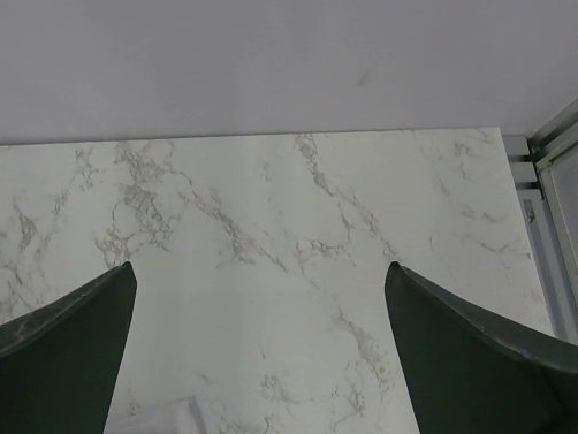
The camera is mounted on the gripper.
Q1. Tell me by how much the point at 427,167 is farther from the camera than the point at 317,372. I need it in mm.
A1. Estimated 71 mm.

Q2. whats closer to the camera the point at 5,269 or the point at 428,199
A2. The closer one is the point at 5,269.

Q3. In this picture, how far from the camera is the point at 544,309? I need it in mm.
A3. Depth: 399 mm.

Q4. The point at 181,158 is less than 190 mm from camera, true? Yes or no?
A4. no

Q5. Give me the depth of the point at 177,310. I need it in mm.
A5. About 368 mm.

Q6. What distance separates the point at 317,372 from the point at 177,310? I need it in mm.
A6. Roughly 124 mm.

